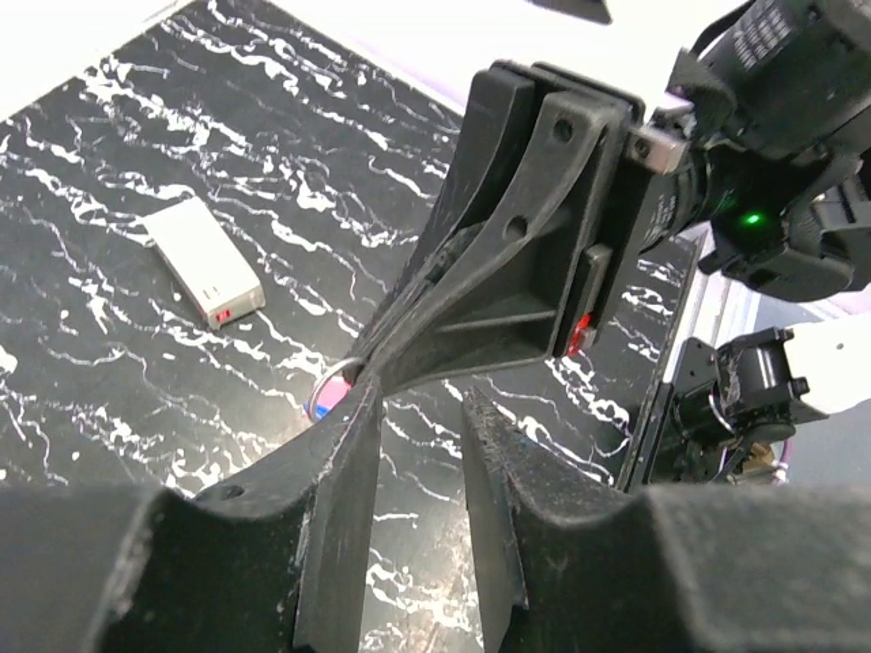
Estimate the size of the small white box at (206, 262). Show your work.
Physical size ≈ 11.9 cm
Edge pixels: (169, 208), (242, 314)
Size in pixels = √((242 − 169)² + (314 − 208)²) = 129 px
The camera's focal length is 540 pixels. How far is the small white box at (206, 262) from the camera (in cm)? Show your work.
Distance from the camera = focal length × physical size / size in pixels = 540 × 11.9 / 129 = 49.8 cm
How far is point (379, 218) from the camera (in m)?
0.582
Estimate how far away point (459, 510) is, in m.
0.460
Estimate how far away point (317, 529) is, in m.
0.068
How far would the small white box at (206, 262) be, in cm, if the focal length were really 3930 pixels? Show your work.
Distance from the camera = focal length × physical size / size in pixels = 3930 × 11.9 / 129 = 362.5 cm
